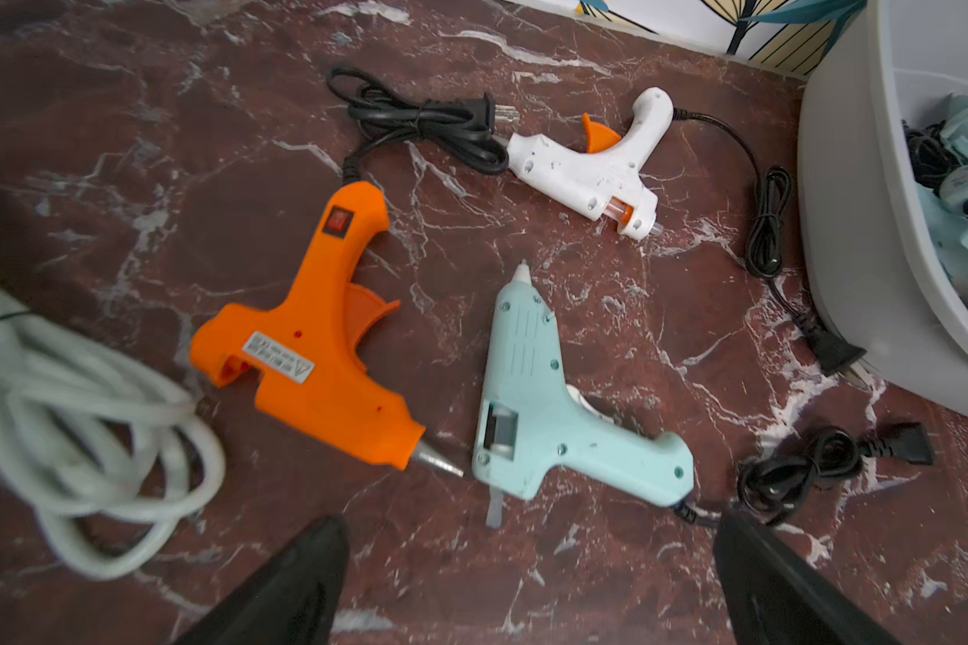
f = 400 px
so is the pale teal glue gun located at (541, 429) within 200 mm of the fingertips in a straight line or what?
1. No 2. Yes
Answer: 2
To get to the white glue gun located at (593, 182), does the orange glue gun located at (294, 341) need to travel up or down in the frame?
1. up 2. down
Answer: 1
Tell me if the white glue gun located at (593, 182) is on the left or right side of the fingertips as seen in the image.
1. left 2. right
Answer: 2
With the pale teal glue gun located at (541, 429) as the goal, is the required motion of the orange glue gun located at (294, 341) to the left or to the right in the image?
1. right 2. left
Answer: 1
